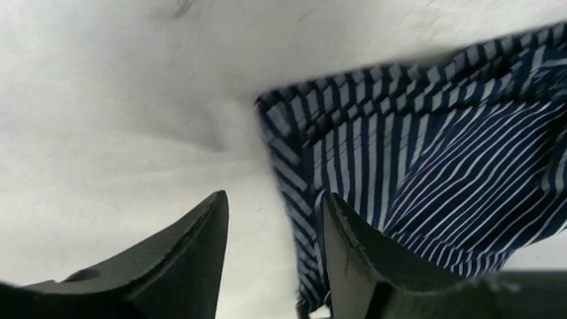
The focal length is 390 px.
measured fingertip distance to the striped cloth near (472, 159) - 10 cm
